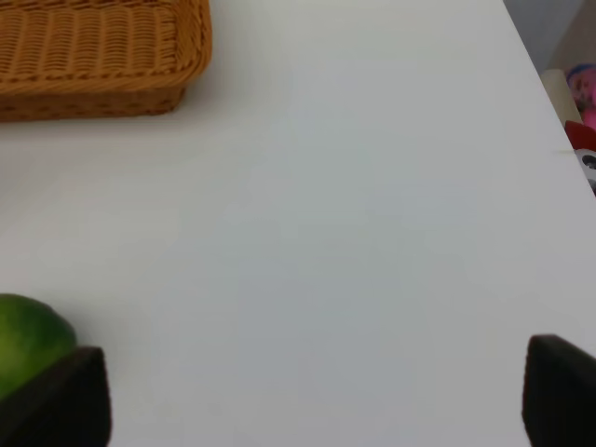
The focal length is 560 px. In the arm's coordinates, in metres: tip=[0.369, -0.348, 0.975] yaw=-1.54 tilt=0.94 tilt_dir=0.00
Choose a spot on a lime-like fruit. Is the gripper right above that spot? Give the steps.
Lime-like fruit: pixel (28, 345)
Going straight down, the gripper lands: below the image
Offset right in the image: about -0.145 m
Offset up in the image: about 0.072 m
Image right, in the arm's axes = (cos(yaw), sin(yaw)) = (cos(-1.54), sin(-1.54)) = (0.031, -1.000)
Image up, in the arm's axes = (-sin(yaw), cos(yaw)) = (1.000, 0.031)
Move = offset right * image right + offset up * image up = -0.145 * (0.031, -1.000) + 0.072 * (1.000, 0.031) = (0.068, 0.147) m
Goal = tip + move = (0.369, -0.348) + (0.068, 0.147) = (0.437, -0.201) m
Length of the move = sqrt(0.068^2 + 0.147^2) = 0.162 m
Lined up (within 0.02 m)? 0.162 >= 0.02, so no
